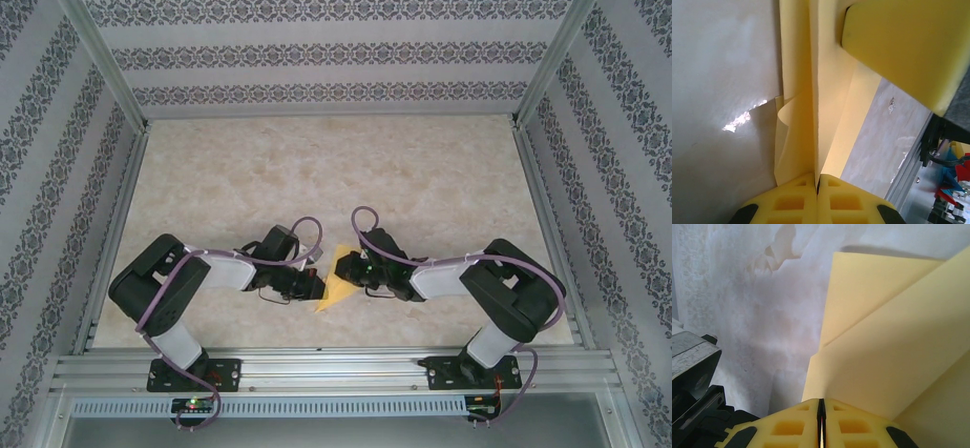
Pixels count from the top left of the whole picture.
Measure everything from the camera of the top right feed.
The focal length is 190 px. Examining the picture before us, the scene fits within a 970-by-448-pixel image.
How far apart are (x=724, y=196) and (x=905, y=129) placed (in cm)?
19.5

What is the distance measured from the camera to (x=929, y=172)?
431mm

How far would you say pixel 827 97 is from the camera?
85 mm

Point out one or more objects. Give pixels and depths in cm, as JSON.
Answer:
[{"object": "table", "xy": [716, 68], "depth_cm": 5.1}, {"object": "paper", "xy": [826, 97], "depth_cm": 8.4}]

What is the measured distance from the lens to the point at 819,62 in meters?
0.072

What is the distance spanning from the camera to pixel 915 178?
31.8 cm

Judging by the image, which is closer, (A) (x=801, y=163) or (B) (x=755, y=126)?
(B) (x=755, y=126)

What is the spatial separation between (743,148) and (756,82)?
0.022m

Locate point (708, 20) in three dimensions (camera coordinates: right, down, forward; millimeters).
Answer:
(-28, -23, 47)

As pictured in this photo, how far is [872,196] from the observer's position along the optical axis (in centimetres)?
6.9

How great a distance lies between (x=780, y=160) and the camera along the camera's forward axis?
0.247 feet

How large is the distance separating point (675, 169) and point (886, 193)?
0.683 feet

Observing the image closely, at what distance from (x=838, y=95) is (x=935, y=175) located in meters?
0.590

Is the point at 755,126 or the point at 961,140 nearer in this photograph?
the point at 755,126

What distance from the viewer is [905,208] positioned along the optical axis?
30.7 cm

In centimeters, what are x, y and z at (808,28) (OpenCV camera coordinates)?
(-0.4, -2.9, 6.7)

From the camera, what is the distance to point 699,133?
51 millimetres

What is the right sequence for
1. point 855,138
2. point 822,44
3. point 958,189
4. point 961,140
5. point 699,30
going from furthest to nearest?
1. point 958,189
2. point 961,140
3. point 855,138
4. point 822,44
5. point 699,30
